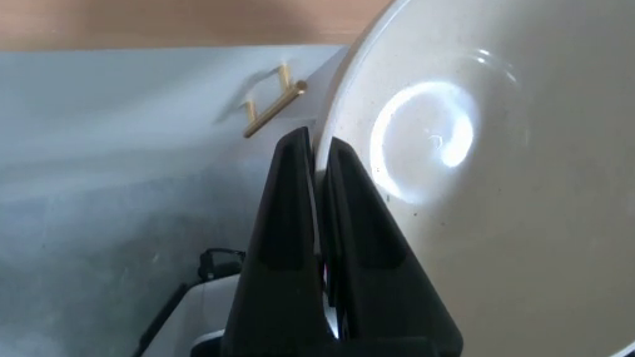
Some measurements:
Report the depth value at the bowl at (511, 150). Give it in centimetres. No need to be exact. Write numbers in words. Seventeen centimetres.
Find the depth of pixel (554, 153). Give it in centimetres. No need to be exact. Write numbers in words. Seventeen centimetres.
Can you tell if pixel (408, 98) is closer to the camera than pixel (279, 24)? Yes.
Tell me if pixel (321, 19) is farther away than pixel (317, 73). No.
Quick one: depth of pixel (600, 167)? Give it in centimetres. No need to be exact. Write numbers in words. Sixteen centimetres.
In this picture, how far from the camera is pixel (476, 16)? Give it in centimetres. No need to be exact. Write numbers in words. Fourteen centimetres.
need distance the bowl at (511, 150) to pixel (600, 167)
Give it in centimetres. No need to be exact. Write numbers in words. Three centimetres.
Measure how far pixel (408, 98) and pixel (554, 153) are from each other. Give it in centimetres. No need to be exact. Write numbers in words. Six centimetres.
